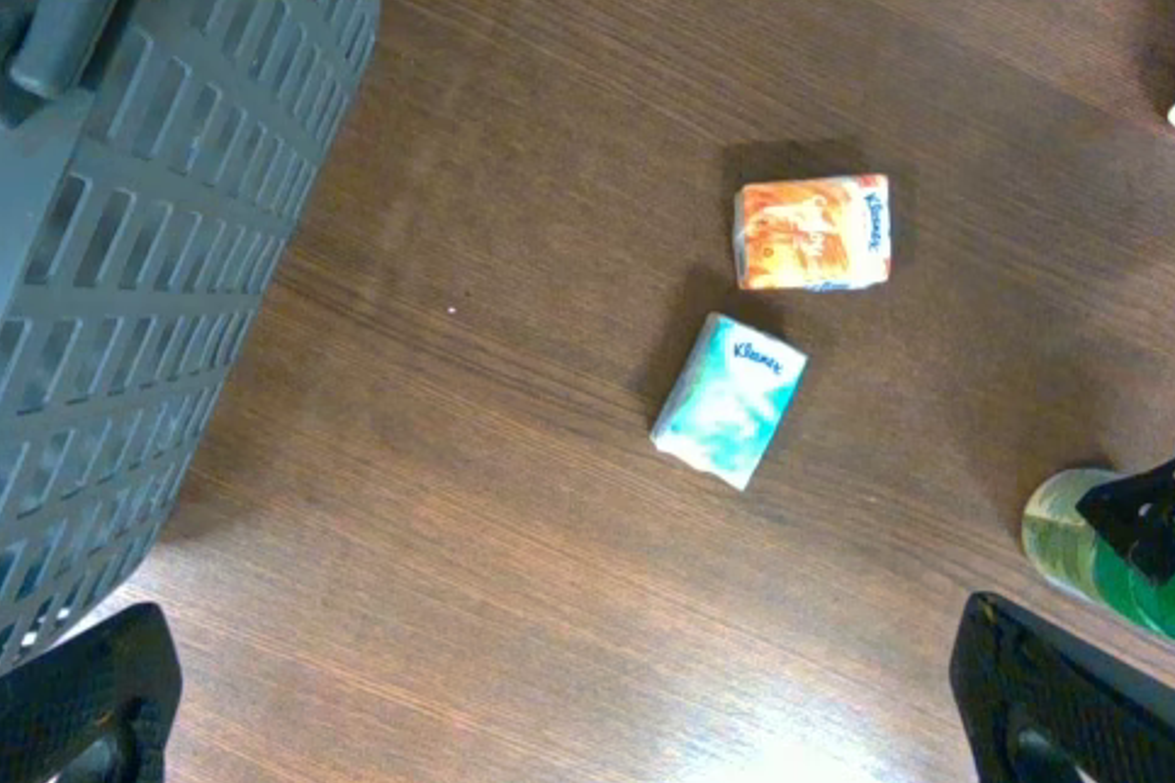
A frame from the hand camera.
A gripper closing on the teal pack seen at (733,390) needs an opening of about 0.05 metres.
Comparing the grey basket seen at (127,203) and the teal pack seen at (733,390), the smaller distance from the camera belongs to the grey basket.
